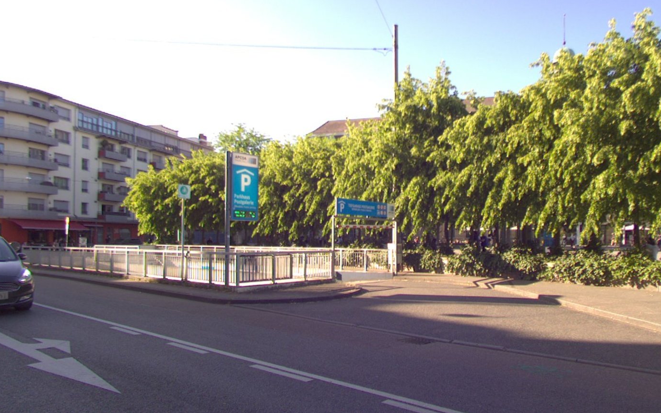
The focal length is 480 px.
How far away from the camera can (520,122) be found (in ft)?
52.3

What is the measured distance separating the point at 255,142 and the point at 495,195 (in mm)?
41286

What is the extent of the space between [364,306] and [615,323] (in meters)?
5.22

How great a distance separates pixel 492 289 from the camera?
14.6 metres

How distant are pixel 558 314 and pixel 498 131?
28.2ft

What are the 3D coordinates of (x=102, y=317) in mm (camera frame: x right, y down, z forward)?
(-4482, 2132, 9564)

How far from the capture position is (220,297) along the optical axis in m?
12.8

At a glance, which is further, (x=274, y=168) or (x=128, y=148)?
(x=128, y=148)

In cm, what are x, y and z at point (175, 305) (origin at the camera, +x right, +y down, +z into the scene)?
(-380, 237, 1184)

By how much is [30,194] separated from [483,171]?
183 feet

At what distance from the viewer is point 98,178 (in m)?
65.7

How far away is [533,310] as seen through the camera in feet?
33.8

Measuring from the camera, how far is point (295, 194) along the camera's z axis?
92.6 feet

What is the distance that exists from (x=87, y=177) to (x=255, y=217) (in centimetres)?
5761

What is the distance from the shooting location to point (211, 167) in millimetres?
33747

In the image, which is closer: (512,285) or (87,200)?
(512,285)

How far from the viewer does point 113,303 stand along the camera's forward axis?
1222cm

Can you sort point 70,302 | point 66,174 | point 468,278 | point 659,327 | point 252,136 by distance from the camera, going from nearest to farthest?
1. point 659,327
2. point 70,302
3. point 468,278
4. point 252,136
5. point 66,174

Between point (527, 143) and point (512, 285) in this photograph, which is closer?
point (512, 285)

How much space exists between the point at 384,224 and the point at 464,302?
36.9 feet

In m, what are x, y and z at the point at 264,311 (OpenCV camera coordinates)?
(-1.52, 2.36, 11.08)

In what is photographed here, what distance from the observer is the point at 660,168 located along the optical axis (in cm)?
1198

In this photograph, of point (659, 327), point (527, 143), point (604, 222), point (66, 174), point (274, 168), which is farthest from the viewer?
point (66, 174)
